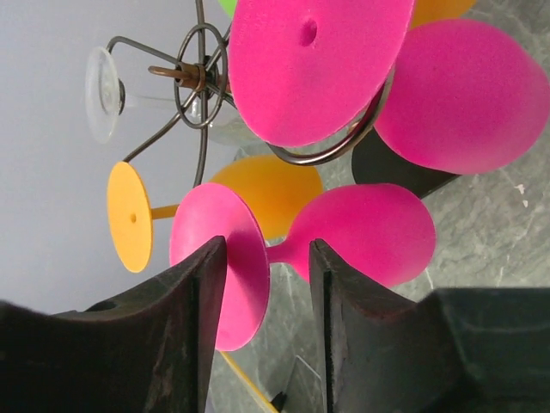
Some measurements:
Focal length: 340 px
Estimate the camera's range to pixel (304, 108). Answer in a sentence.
Pixel (304, 108) is at a depth of 103 millimeters.
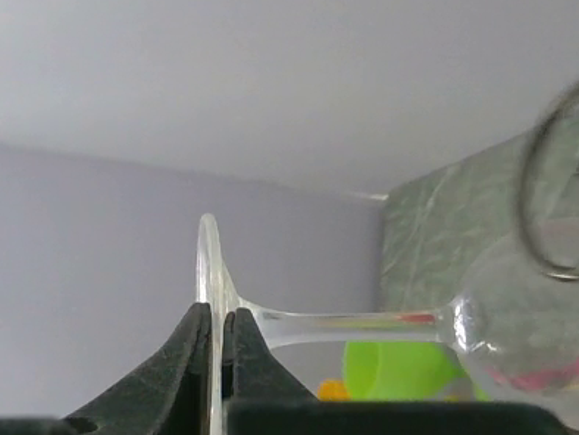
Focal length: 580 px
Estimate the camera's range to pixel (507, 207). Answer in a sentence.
Pixel (507, 207) is at a depth of 683 millimeters.
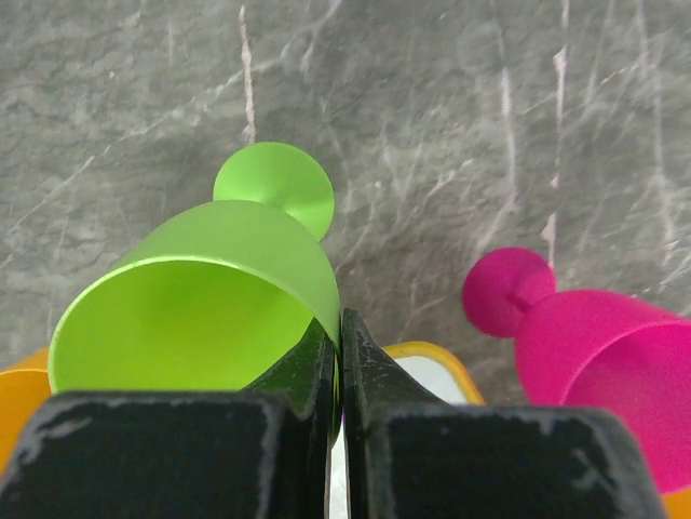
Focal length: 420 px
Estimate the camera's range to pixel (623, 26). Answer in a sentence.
Pixel (623, 26) is at a depth of 289 millimeters.
